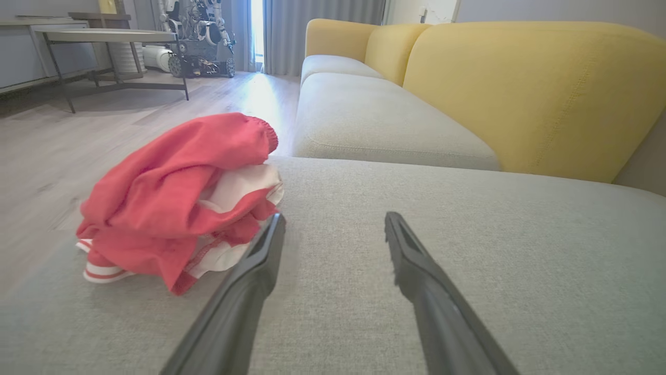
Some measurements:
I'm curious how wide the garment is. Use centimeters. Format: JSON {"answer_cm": 15.6}
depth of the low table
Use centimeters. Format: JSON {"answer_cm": 145.4}
